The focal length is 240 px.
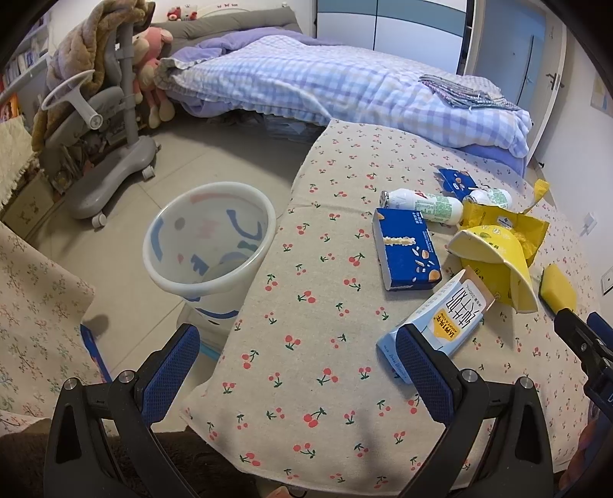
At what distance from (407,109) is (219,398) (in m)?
0.618

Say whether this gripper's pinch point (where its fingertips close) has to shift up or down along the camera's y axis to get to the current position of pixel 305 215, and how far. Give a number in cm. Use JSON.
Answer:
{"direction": "up", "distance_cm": 8.8}

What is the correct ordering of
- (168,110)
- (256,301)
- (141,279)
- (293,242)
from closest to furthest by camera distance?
(256,301), (293,242), (141,279), (168,110)

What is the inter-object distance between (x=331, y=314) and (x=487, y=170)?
487mm

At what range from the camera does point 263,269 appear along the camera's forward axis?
9.70 inches

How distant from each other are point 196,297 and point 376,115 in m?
0.554

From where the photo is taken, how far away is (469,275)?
0.575 feet

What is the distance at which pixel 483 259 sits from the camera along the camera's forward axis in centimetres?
18.8

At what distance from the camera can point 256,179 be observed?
2.743ft

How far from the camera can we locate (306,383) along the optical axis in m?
0.173

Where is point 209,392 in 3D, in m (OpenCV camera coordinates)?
(-0.080, 0.117, 0.172)

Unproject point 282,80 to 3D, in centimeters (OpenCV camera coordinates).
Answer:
(-5.9, -57.0, 59.1)

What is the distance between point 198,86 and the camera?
80.8 centimetres

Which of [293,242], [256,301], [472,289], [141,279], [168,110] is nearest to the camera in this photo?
[472,289]

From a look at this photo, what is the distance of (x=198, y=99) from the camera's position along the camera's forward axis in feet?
2.918

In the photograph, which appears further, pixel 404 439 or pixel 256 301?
pixel 256 301

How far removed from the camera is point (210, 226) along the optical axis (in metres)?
0.391

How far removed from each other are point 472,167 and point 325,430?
0.523m

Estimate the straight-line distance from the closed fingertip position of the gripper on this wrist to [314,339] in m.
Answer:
0.076

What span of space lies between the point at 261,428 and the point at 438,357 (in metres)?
0.149

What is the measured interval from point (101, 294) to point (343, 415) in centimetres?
78.6

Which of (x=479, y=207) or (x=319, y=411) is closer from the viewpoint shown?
(x=319, y=411)

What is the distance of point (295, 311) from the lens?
0.702 feet

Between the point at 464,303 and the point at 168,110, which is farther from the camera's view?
the point at 168,110

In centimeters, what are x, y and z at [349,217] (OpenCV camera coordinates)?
(5.9, -5.1, 28.0)

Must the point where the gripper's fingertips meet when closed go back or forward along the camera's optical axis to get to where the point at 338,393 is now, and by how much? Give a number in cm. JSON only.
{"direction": "forward", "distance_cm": 3.6}

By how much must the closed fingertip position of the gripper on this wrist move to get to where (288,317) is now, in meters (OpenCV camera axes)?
(-0.011, 0.019, 0.080)
